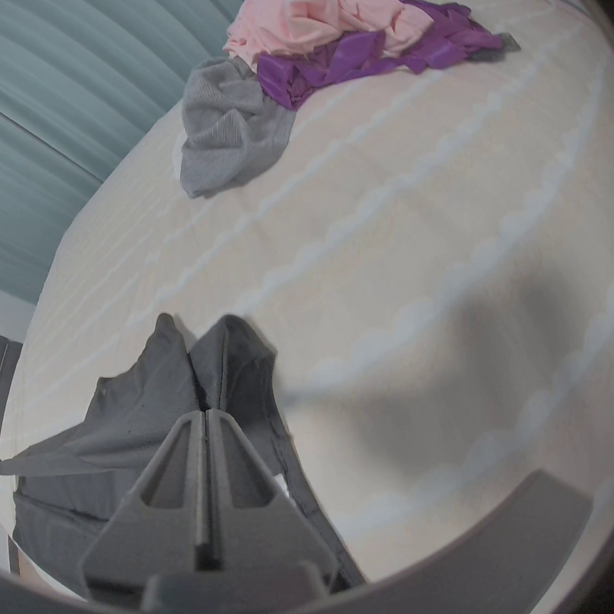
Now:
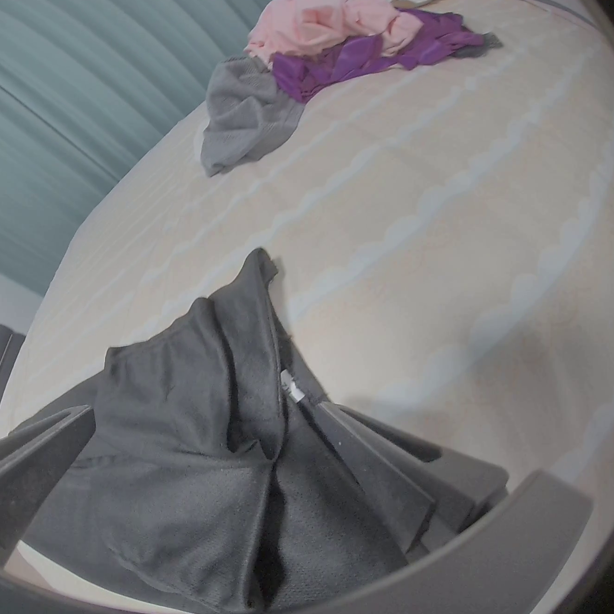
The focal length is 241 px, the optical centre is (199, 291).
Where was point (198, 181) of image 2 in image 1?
[180, 204]
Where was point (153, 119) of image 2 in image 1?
[133, 117]
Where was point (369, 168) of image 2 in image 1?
[378, 218]
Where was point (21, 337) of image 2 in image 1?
[16, 348]
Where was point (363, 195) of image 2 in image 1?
[371, 259]
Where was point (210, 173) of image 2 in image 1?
[192, 196]
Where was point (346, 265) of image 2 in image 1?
[346, 357]
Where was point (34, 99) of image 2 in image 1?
[8, 105]
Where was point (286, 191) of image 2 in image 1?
[279, 237]
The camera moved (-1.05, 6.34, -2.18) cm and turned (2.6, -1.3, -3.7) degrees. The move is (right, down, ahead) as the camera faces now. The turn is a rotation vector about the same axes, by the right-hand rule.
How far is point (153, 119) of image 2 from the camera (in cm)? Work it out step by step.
In image 1: (133, 117)
Lens distortion: too large to triangulate
Depth by eye ≈ 122.2 cm
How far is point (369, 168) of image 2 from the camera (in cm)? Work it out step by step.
In image 1: (378, 218)
Lens distortion: too large to triangulate
Depth by eye ≈ 15.6 cm
